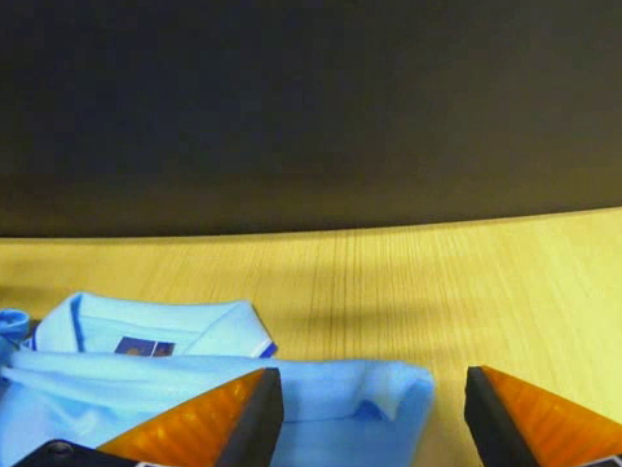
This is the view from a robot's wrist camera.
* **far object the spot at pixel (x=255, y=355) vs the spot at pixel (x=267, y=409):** spot at pixel (x=255, y=355)
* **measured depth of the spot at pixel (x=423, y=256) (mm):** 274
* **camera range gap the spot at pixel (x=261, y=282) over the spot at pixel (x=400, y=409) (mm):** 103
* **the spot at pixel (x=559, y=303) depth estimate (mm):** 221
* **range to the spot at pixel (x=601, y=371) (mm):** 177
